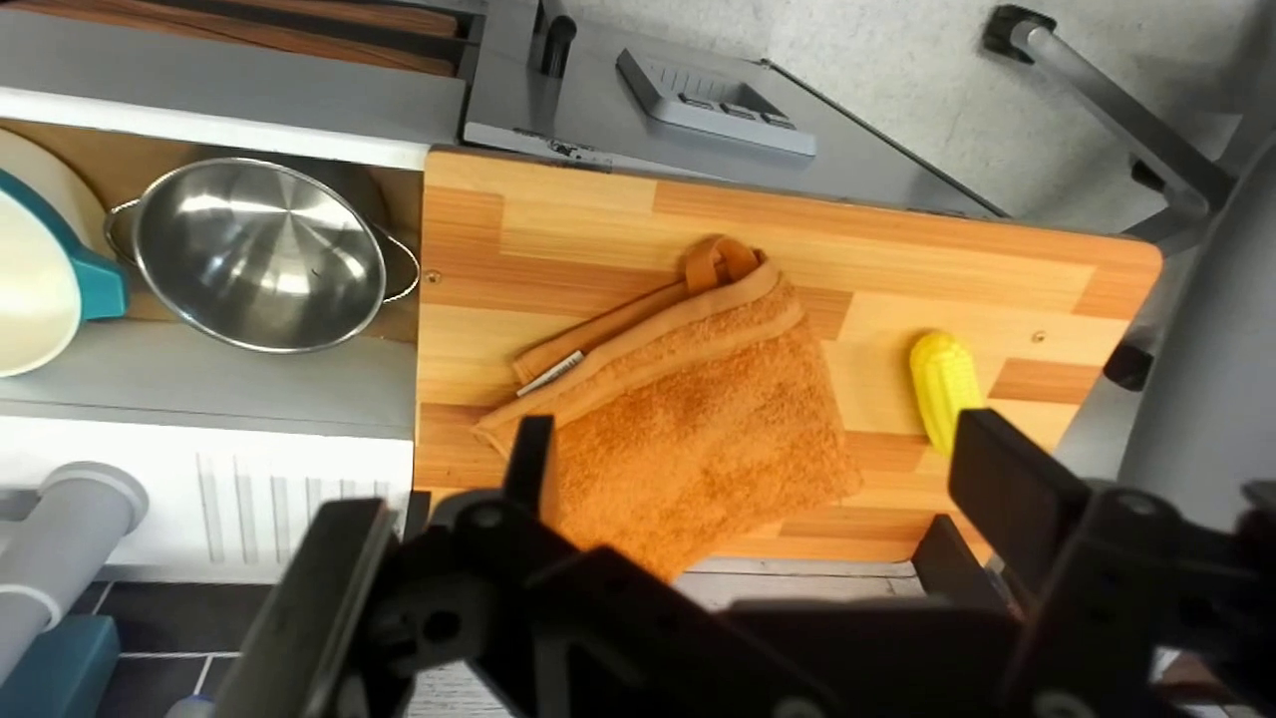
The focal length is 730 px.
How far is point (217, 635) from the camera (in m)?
0.409
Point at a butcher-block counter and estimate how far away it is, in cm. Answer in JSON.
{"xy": [597, 224], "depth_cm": 35.0}
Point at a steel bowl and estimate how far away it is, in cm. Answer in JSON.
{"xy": [259, 254], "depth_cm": 41.7}
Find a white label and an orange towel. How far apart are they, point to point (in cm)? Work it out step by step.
White label: at (551, 373), depth ≈ 37.8 cm
Orange towel: at (697, 439), depth ≈ 40.0 cm
Offset in the image plane ≈ 8.5 cm
Depth offset = 40.0 - 37.8 = 2.2 cm
Straight-line distance = sqrt(offset in the image plane^2 + depth offset^2) = sqrt(8.5^2 + 2.2^2) = 8.8 cm
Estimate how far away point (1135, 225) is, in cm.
102.2
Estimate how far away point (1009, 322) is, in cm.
42.1
